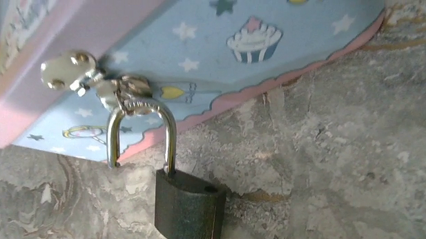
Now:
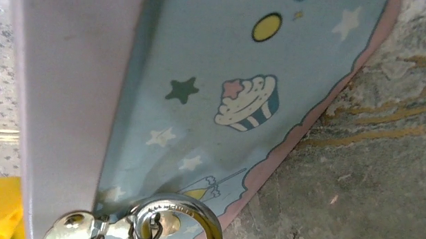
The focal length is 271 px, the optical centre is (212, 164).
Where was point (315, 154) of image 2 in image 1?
[364, 58]
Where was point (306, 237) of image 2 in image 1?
[333, 132]
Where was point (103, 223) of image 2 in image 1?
moved
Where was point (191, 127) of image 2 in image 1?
moved
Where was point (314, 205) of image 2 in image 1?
[351, 102]
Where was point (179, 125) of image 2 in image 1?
moved
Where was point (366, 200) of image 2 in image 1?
[410, 94]
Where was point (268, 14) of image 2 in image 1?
out of view
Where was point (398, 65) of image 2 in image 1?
out of view
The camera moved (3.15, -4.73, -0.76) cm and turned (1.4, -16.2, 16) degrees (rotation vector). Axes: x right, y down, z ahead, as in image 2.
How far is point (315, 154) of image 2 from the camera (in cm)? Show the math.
Same point in image 1: (364, 58)
Lens distortion: small
Corrected for the turn = (364, 58) rotated by (-1.4, 16.2, -16) degrees = (437, -14)
Parallax in y = -14 - 154 = -168 px
Pixels from centre = -14 - 164 = -178 px
Depth = (focal length · move down - pixels from centre · move ahead) / parallax = (271 · (-4.73) - (-178) · (-0.76)) / (-168) = (-1281.83 - 135.28) / (-168) = -1417.11 / (-168) = 8.4 cm
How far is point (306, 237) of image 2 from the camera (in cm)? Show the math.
Same point in image 1: (333, 132)
Lens distortion: small
Corrected for the turn = (333, 132) rotated by (-1.4, 16.2, -16) degrees = (423, 83)
Parallax in y = 83 - 237 = -154 px
Pixels from centre = 83 - 164 = -81 px
Depth = (focal length · move down - pixels from centre · move ahead) / parallax = (271 · (-4.73) - (-81) · (-0.76)) / (-154) = (-1281.83 - 61.56) / (-154) = -1343.39 / (-154) = 8.7 cm
